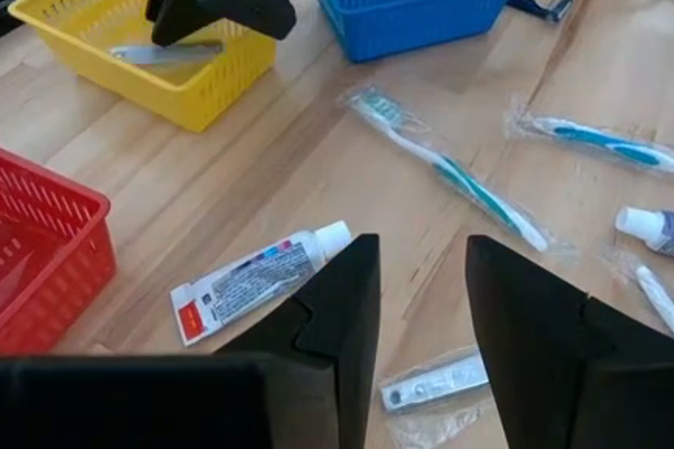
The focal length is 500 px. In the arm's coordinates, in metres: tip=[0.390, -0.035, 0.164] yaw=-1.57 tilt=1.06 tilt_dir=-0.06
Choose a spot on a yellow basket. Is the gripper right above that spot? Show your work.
Yellow basket: pixel (84, 11)
Where the gripper would land: (367, 446)
Offset right in the picture ≈ -0.218 m
Offset up in the picture ≈ 0.275 m
Picture right, in the arm's axes = (cos(yaw), sin(yaw)) = (cos(-1.57), sin(-1.57)) = (0.001, -1.000)
Picture up, in the arm's axes = (-sin(yaw), cos(yaw)) = (1.000, 0.001)
Move = offset right · picture right + offset up · picture up = -0.218 · (0.001, -1.000) + 0.275 · (1.000, 0.001) = (0.275, 0.218) m
Goal = tip + move = (0.390, -0.035) + (0.275, 0.218) = (0.665, 0.183) m
Length of the move = √(0.275² + 0.218²) = 0.351 m
Lined up (within 0.02 m)? 0.351 ≥ 0.02, so no
